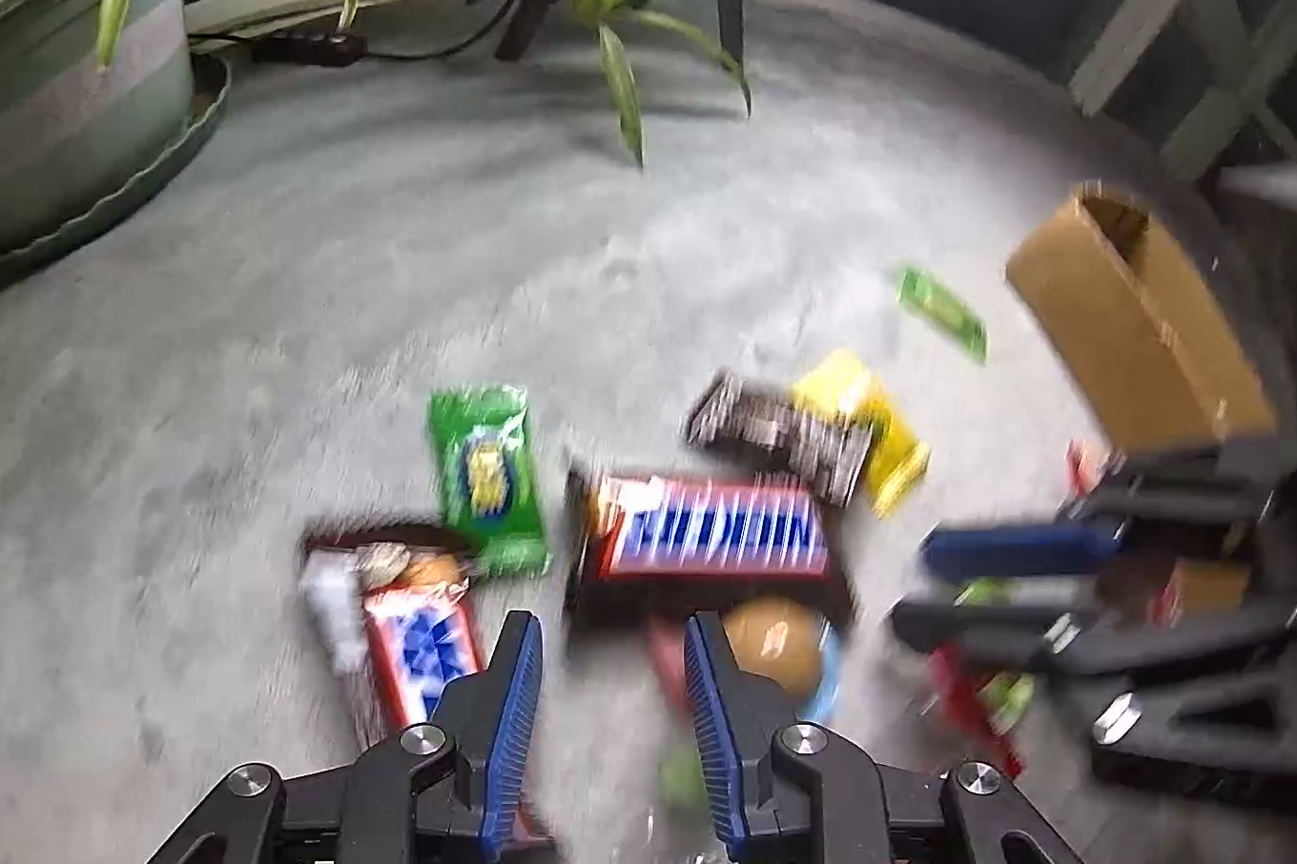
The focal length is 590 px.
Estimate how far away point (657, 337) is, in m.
0.173
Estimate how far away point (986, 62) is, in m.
0.456
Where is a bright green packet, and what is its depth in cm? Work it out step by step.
Pixel: (479, 431)
Edges: (441, 489), (533, 475)
Size in the image = sqrt((533 - 441)^2 + (489 - 475)^2) = 93 px
True size ≈ 2.3 cm
Depth = focal length * true size / size in the image = 590 * 2.3 / 93 = 14.6 cm
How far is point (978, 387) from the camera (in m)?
0.198
